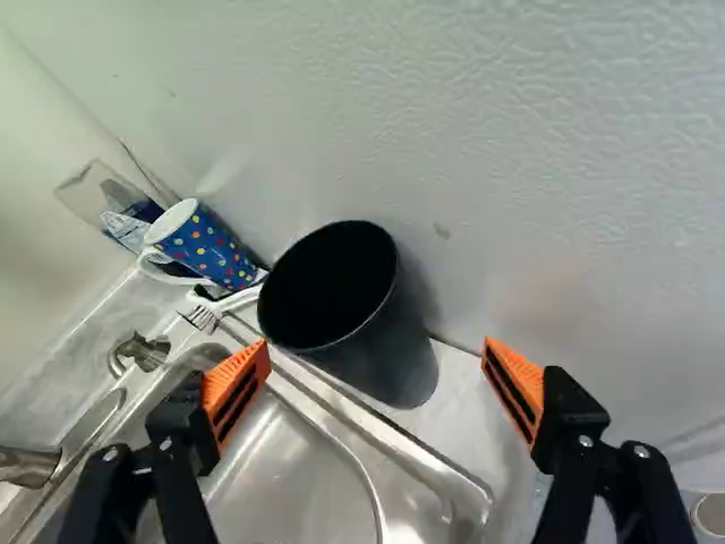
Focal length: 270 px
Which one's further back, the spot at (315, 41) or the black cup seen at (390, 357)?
the black cup seen at (390, 357)

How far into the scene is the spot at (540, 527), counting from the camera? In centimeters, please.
~7.8 cm

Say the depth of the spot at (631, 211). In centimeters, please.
~8.6 cm

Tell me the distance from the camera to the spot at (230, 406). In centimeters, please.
~13.3 cm

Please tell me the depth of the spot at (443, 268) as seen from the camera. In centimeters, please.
~17.5 cm

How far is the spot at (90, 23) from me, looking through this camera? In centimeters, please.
~17.8 cm

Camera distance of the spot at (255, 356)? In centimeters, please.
~16.3 cm

